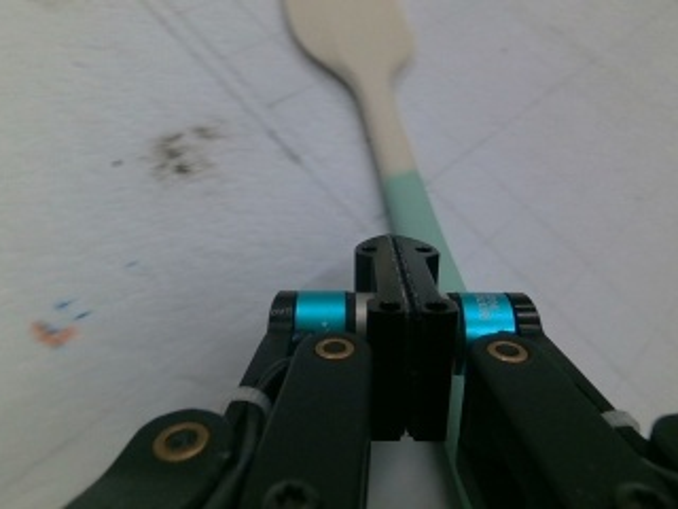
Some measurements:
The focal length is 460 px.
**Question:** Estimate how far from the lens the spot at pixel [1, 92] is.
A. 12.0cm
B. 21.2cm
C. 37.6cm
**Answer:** A

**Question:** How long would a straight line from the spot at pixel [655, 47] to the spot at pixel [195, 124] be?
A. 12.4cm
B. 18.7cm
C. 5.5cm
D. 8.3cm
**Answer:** B

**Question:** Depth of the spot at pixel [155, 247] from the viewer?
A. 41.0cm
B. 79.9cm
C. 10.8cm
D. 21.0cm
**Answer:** C

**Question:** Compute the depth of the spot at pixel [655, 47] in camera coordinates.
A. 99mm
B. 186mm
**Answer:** B

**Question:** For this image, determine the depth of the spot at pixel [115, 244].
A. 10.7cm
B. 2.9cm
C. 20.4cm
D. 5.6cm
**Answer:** A

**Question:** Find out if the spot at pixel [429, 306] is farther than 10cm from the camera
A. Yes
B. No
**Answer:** B

